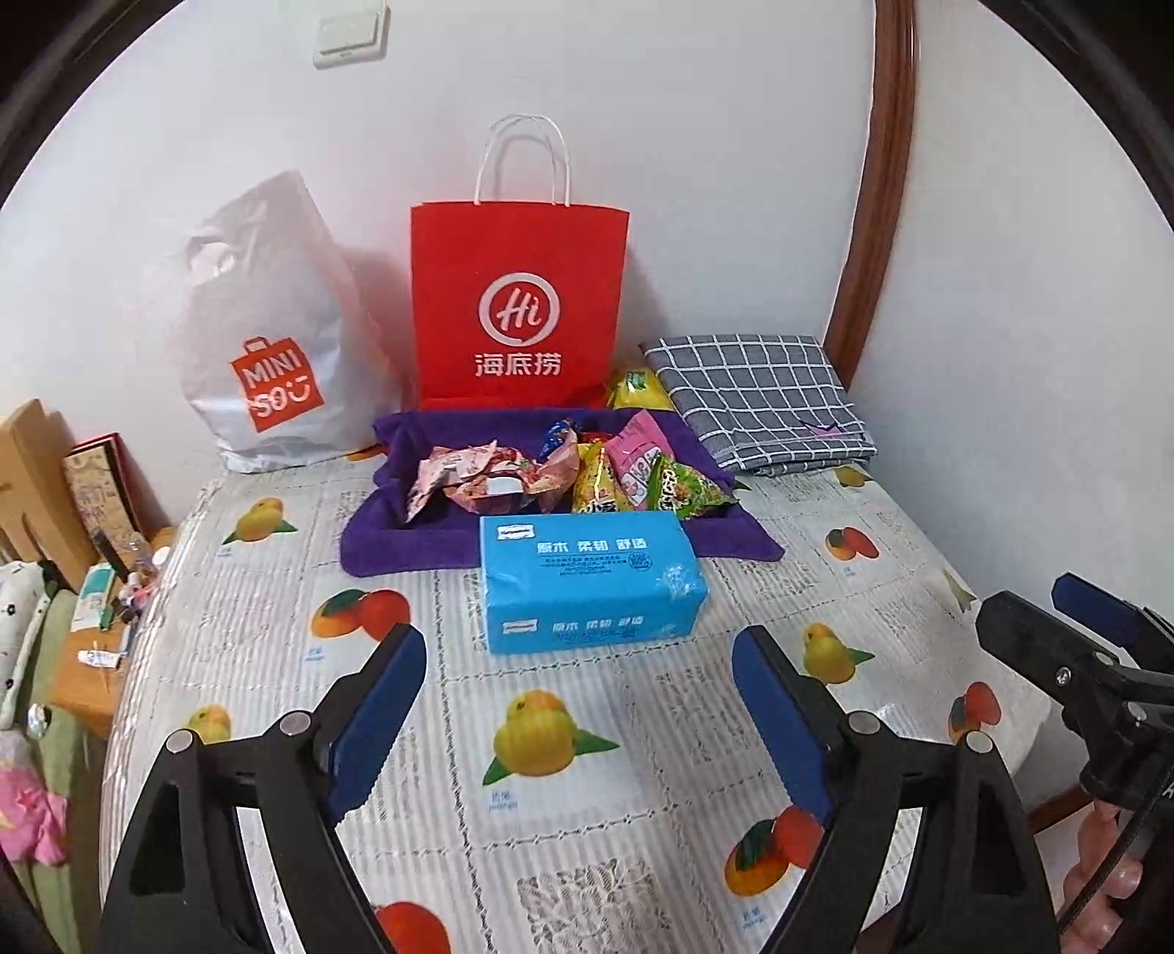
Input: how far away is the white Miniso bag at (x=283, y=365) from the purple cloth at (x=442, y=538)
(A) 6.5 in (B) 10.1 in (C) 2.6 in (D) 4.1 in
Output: B
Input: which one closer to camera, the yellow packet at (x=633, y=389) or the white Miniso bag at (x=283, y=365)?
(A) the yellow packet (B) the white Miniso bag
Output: B
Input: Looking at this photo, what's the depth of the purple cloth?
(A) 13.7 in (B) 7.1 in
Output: A
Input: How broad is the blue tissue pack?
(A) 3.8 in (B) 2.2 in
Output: A
